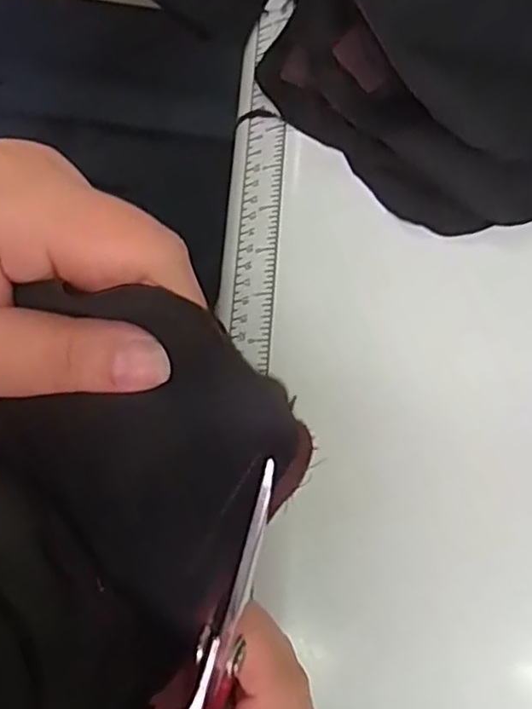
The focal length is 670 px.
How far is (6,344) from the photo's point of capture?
6.01 inches

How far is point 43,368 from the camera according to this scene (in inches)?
6.14

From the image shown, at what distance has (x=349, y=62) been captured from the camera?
1.148ft

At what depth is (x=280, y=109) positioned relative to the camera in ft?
1.248

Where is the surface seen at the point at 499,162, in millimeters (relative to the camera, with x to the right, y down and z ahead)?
(122, -104, 366)

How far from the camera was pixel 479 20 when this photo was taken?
13.76 inches

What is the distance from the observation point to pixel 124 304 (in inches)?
6.23

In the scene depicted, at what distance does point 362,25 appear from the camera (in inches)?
13.38

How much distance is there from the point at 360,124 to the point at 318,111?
0.026 metres

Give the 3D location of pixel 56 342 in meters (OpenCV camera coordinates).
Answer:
(-0.050, -0.004, 0.155)

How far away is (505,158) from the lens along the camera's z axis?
366mm

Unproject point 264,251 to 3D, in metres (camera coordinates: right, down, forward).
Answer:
(-0.003, -0.056, 0.357)

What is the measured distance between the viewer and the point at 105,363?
158 millimetres
